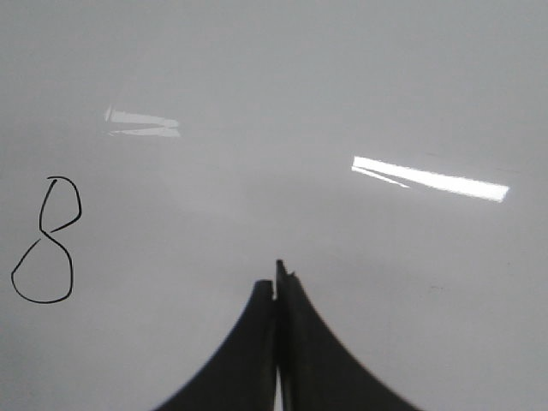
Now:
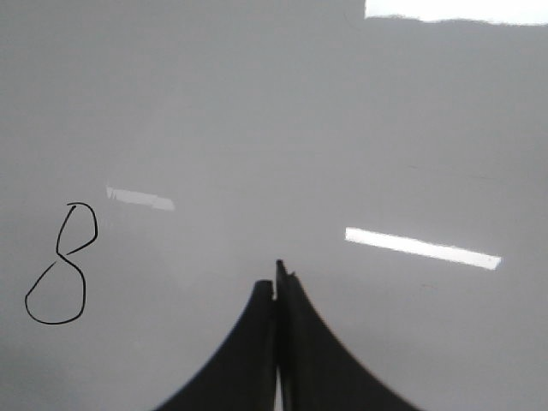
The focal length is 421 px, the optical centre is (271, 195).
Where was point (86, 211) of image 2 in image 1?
[68, 186]
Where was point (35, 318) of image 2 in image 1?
[23, 295]
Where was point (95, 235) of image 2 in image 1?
[79, 213]
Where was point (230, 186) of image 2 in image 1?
[224, 167]
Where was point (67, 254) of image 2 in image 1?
[51, 232]
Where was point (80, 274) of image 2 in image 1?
[66, 253]
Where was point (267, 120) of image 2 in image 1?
[266, 92]
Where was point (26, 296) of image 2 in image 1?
[12, 273]
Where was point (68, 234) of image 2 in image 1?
[50, 210]
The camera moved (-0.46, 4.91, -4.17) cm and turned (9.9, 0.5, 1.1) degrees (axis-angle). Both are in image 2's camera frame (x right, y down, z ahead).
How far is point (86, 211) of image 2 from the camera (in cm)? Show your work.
Match in image 1: (68, 186)
Lens distortion: small
With the camera's turn undone = (68, 186) rotated by (-9.9, -0.5, -1.1) degrees = (62, 263)
Parallax in y = 263 - 211 = 52 px
Pixels from centre = 263 - 195 = 68 px
Depth = (focal length × move down - pixels from centre × move ahead) / parallax = (421 × 4.91 - 68 × (-4.17)) / 52 = (2067.11 - (-283.56)) / 52 = 2350.67 / 52 = 45.2 cm
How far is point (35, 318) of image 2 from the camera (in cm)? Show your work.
Match in image 1: (23, 295)
Lens distortion: small
With the camera's turn undone = (23, 295) rotated by (-9.9, -0.5, -1.1) degrees = (6, 382)
Parallax in y = 382 - 318 = 64 px
Pixels from centre = 382 - 195 = 187 px
Depth = (focal length × move down - pixels from centre × move ahead) / parallax = (421 × 4.91 - 187 × (-4.17)) / 64 = (2067.11 - (-779.79)) / 64 = 2846.9 / 64 = 44.5 cm
